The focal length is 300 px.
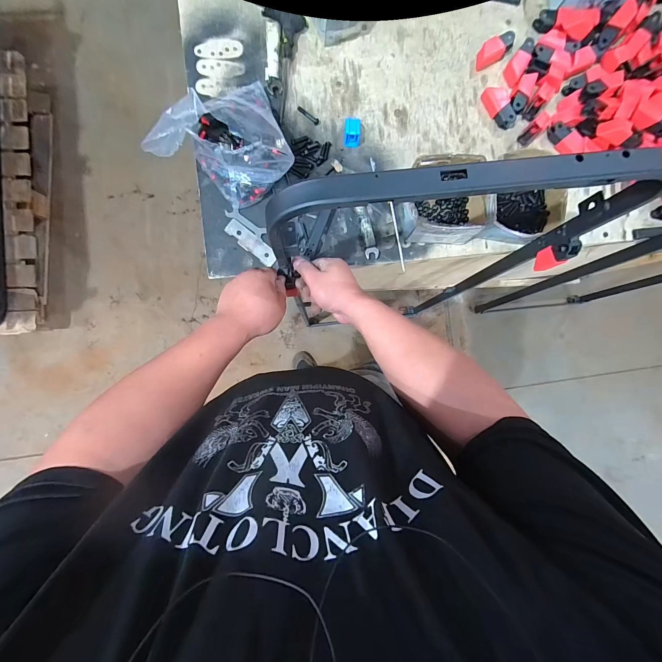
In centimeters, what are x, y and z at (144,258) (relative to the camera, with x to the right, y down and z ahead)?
(-84.5, -32.7, 137.0)

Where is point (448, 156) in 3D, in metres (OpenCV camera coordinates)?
(0.220, -0.329, 0.569)

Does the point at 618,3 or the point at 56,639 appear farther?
the point at 618,3

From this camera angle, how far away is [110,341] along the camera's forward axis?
1.385 m

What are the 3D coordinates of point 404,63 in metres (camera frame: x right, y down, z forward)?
(0.161, -0.585, 0.660)

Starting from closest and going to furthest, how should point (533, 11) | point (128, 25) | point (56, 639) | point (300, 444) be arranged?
point (56, 639)
point (300, 444)
point (533, 11)
point (128, 25)

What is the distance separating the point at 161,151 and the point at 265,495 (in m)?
0.569

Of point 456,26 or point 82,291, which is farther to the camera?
point 82,291

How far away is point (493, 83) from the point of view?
67.6 centimetres

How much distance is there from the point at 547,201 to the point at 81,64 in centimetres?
205.2

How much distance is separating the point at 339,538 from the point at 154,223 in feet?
5.160

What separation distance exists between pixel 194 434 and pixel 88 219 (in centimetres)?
157.9

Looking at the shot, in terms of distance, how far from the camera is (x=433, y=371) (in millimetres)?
358

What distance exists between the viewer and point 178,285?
1407 mm

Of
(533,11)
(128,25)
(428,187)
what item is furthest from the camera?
(128,25)

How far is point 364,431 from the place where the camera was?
293 millimetres

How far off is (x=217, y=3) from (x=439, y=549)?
3.192 feet

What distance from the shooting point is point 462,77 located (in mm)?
671

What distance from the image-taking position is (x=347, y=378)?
0.467m

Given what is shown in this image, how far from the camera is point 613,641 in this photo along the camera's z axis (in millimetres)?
143

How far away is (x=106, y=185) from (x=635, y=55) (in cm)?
188.0

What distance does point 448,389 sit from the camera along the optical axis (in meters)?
0.345

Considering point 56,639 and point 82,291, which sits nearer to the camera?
point 56,639
